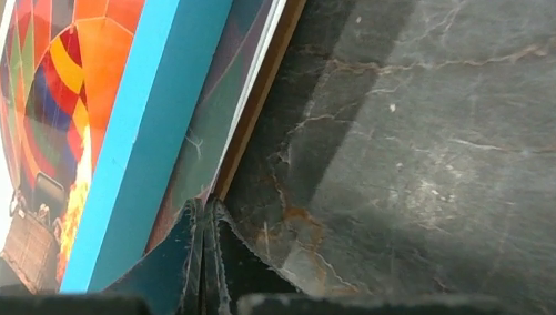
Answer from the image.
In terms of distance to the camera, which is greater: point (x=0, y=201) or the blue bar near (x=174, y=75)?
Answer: point (x=0, y=201)
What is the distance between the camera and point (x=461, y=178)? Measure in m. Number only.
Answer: 0.125
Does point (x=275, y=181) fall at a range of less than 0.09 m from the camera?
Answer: No
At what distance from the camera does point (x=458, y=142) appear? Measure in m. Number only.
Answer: 0.126
